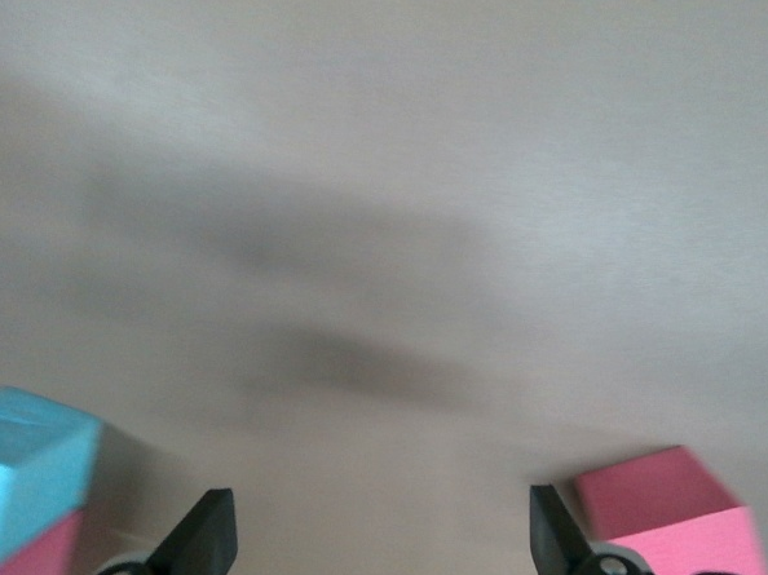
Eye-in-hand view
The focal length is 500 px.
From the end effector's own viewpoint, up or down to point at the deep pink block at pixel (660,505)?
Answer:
down
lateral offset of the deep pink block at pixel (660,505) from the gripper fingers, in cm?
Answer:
12.5 to the right
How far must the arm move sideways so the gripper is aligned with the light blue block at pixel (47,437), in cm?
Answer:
18.6 to the left
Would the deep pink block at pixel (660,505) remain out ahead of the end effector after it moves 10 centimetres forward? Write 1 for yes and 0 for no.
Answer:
0
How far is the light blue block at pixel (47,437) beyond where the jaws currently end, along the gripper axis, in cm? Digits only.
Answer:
10.1
